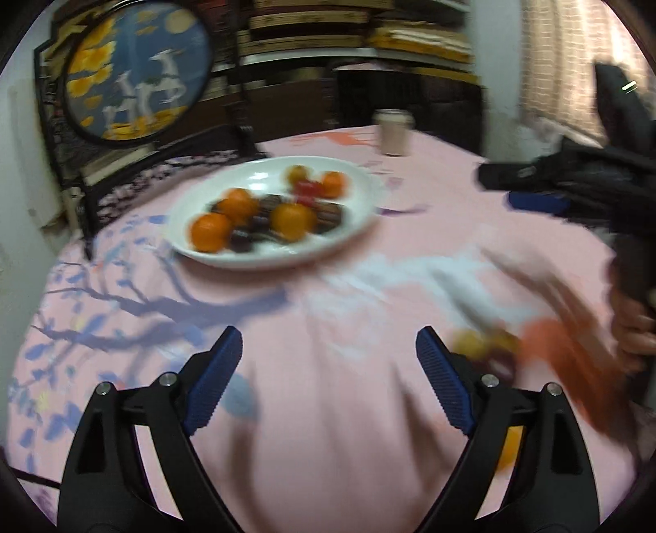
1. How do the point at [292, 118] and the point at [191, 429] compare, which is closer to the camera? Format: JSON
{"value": "point at [191, 429]"}
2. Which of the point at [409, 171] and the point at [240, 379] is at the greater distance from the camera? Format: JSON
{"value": "point at [409, 171]"}
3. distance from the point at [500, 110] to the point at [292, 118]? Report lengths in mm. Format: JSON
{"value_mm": 1268}
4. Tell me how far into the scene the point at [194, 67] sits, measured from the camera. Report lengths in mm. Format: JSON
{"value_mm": 310}
